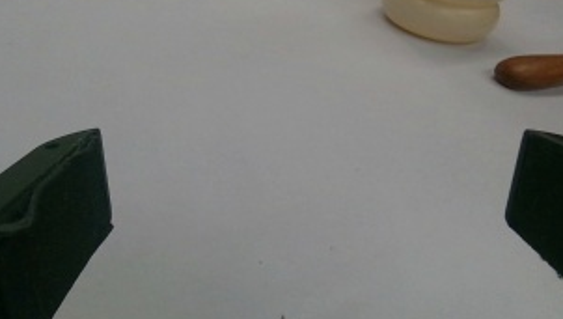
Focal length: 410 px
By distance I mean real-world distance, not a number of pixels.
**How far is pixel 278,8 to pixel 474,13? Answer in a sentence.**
Pixel 278,8 and pixel 474,13 sit about 0.165 m from each other.

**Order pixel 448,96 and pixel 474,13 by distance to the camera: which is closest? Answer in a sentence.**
Between pixel 474,13 and pixel 448,96, the nearer to the camera turns out to be pixel 448,96.

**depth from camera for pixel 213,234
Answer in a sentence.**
The estimated depth of pixel 213,234 from the camera is 0.169 m.

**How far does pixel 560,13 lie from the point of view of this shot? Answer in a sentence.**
Along the camera's viewing axis, pixel 560,13 is 0.456 m out.

